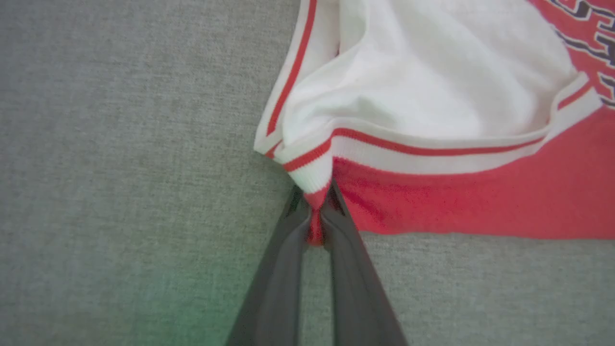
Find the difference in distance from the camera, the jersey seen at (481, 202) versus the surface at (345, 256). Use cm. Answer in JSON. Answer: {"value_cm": 3.4}
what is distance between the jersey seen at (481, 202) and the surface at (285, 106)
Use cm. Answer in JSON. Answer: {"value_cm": 9.4}
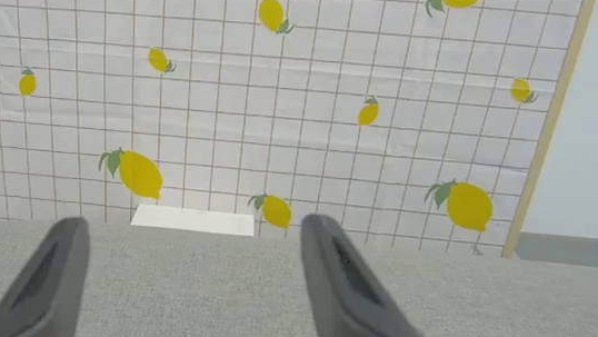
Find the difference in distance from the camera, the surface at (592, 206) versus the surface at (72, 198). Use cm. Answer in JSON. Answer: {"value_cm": 29.8}
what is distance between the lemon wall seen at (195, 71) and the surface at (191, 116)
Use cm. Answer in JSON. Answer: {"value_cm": 7.8}
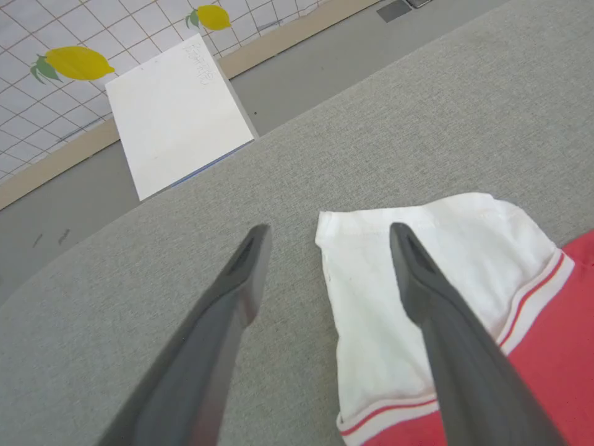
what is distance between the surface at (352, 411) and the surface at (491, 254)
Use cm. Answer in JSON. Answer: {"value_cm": 12.2}
